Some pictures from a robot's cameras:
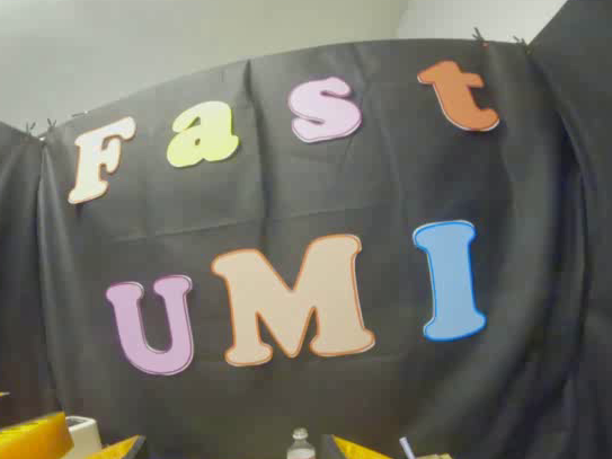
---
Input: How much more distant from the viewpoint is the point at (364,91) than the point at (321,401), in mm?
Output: ~176 mm
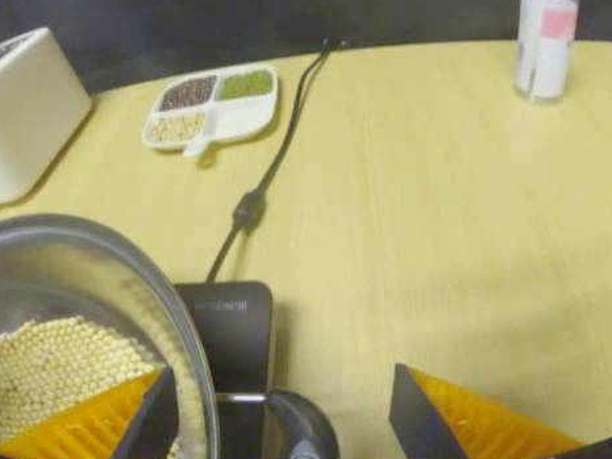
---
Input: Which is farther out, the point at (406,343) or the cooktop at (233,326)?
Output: The point at (406,343)
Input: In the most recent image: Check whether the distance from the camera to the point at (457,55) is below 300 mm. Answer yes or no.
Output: No
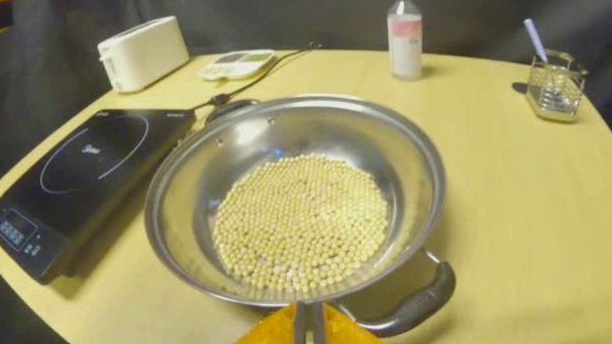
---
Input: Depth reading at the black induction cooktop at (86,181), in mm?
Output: ~340 mm
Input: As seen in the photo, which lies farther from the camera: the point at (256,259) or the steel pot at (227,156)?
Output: The steel pot at (227,156)
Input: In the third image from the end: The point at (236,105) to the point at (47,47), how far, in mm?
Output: ~1166 mm
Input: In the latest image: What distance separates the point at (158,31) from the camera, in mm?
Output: ~651 mm
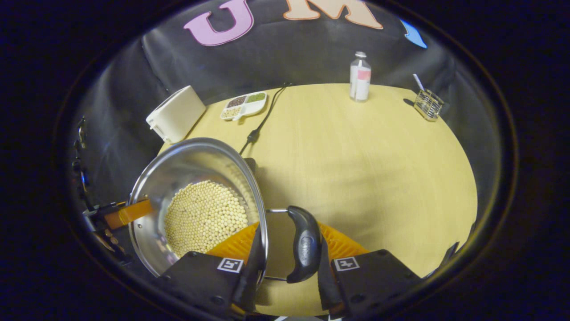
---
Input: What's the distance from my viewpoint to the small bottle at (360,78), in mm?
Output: ~286 mm
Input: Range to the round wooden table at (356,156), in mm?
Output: ~262 mm
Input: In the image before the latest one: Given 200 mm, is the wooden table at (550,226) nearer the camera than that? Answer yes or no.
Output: No
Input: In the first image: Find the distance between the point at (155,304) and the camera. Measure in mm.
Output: ~855 mm
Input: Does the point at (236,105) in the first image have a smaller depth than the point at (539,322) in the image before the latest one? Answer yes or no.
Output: No
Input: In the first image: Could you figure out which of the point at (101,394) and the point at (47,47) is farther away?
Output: The point at (47,47)
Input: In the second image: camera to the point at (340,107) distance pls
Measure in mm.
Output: ~437 mm
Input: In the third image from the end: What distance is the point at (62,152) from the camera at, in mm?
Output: ~450 mm
